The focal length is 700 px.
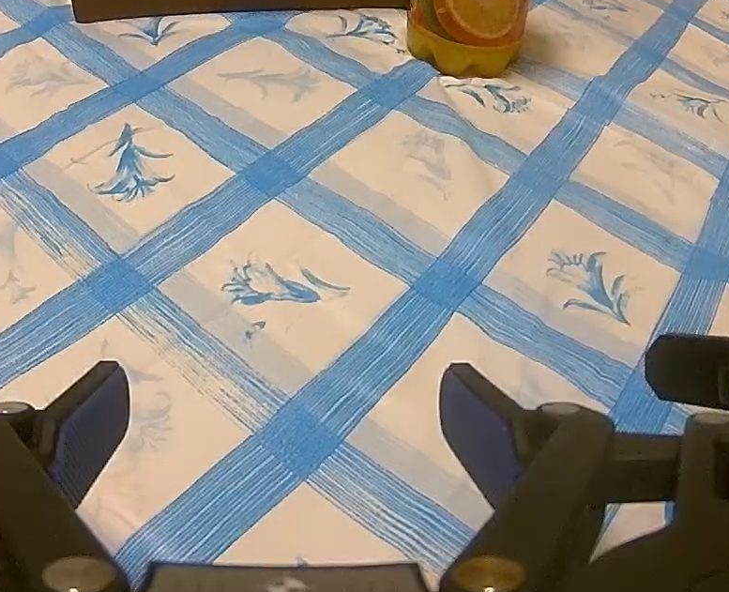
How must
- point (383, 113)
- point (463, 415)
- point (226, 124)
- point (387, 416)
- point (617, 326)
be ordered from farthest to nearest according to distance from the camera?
1. point (383, 113)
2. point (226, 124)
3. point (617, 326)
4. point (387, 416)
5. point (463, 415)

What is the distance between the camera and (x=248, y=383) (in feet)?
0.983

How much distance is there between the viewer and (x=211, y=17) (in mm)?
477

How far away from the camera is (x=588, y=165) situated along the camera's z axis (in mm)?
424

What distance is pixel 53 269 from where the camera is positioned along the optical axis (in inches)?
12.61

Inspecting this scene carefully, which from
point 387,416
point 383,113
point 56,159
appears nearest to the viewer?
point 387,416

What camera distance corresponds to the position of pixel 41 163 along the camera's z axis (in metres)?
0.363

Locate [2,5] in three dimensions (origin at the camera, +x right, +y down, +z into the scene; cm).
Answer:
(-28.4, -22.5, 46.4)

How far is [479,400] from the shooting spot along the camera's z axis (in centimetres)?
12.1

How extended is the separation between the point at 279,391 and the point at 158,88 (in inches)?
9.10

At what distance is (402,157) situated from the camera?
40.6cm

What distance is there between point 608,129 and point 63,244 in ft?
1.155

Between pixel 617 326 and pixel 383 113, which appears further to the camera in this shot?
pixel 383 113

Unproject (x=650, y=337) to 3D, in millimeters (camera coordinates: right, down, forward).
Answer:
(147, 24, 339)

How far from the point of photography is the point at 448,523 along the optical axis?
0.271 metres

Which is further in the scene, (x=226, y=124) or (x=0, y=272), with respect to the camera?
(x=226, y=124)

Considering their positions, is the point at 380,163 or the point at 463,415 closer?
the point at 463,415

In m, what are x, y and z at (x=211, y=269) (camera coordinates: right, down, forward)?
(-0.074, -0.012, 0.335)

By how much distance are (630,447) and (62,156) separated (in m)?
0.363

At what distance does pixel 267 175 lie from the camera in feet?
1.249

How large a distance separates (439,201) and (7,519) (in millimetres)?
339

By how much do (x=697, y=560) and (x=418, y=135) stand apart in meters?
0.379

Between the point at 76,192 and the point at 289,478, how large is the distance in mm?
197
